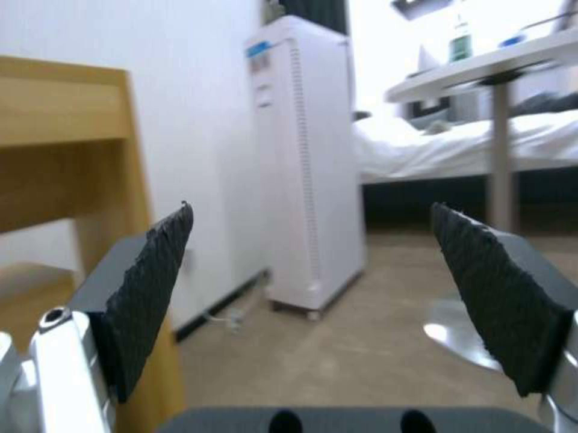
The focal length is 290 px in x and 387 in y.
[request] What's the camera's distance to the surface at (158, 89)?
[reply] roughly 133.6 cm
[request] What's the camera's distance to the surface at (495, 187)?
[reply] roughly 101.9 cm
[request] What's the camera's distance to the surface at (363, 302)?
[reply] roughly 144.7 cm
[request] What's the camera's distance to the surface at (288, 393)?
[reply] roughly 100.3 cm
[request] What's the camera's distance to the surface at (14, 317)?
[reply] roughly 56.0 cm
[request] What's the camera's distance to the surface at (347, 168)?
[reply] roughly 153.5 cm
